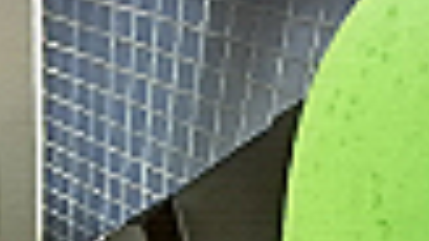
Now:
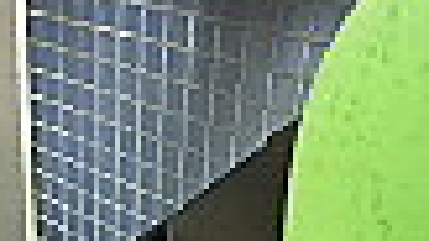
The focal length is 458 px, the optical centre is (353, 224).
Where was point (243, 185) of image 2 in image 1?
[248, 166]
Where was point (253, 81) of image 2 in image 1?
[264, 64]
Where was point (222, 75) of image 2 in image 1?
[234, 57]
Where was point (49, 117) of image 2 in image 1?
[63, 91]
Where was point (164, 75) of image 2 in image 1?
[176, 55]
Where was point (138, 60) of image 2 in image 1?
[153, 39]
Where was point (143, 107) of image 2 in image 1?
[155, 85]
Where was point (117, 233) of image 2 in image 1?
[123, 206]
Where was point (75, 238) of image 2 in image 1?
[83, 211]
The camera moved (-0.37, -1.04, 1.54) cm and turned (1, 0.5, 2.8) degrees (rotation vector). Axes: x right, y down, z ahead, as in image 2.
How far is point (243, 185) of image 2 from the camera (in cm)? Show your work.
In image 1: (248, 166)
Lens distortion: small
With the camera's turn undone = (248, 166) rotated by (-1, -0.5, -2.8) degrees = (241, 179)
Disparity in y = 179 - 185 = -6 px, too small to triangulate
Estimated depth ≈ 43.9 cm
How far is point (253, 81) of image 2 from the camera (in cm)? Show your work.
In image 1: (264, 64)
Lens distortion: small
With the camera's turn undone = (264, 64) rotated by (-1, -0.5, -2.8) degrees = (253, 77)
Disparity in y = 77 - 81 = -4 px, too small to triangulate
Estimated depth ≈ 67.0 cm
